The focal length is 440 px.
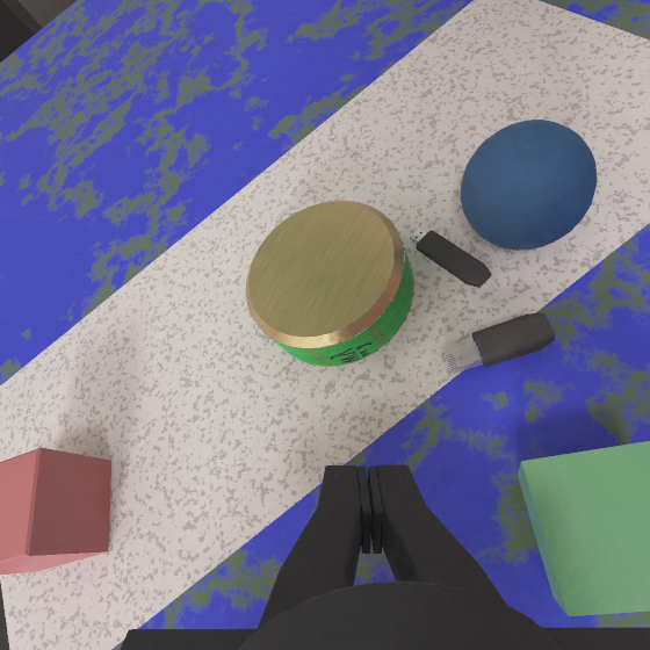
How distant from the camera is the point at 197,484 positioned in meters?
0.231

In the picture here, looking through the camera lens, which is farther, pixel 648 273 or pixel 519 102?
pixel 519 102

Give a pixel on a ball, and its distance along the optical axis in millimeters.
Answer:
[528, 185], 177 millimeters

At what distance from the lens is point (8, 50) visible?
4.947ft

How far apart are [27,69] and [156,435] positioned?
54.8 centimetres

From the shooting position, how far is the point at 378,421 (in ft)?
0.692

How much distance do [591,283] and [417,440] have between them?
0.356 ft

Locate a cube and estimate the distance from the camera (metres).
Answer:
[593, 527], 0.132 metres

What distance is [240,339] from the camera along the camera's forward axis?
259mm

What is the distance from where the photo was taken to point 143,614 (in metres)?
0.213

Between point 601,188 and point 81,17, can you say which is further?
point 81,17

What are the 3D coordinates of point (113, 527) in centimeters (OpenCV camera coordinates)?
(-11.5, 11.0, 23.8)

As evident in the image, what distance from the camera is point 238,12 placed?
417mm

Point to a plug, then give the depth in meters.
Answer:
[450, 258], 0.227 meters

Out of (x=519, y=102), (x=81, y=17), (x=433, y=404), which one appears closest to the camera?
(x=433, y=404)

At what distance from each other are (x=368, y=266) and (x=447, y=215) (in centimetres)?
6.9

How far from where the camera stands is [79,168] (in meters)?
0.402

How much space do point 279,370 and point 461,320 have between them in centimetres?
10.0

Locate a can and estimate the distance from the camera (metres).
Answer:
(331, 283), 0.210 metres

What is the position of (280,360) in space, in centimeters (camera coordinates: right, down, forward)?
(-2.5, 2.0, 24.4)

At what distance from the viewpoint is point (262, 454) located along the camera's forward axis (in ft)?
0.738
